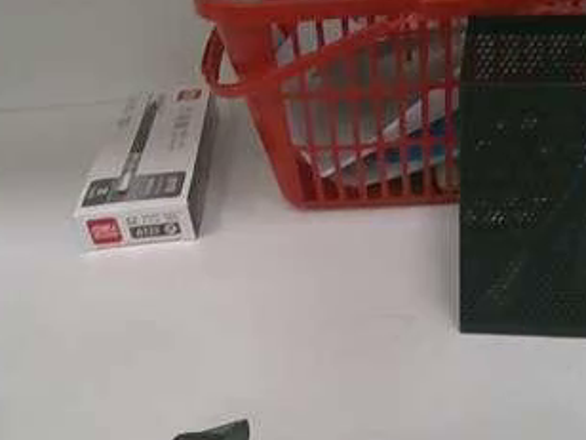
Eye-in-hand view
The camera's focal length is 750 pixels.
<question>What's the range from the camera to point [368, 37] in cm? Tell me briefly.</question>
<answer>Somewhere near 31.5 centimetres.</answer>
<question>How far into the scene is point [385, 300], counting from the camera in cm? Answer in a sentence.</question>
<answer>Point [385, 300] sits about 32.9 centimetres away.</answer>
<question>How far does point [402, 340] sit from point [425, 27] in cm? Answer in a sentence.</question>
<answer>It comes to 13.1 centimetres.</answer>
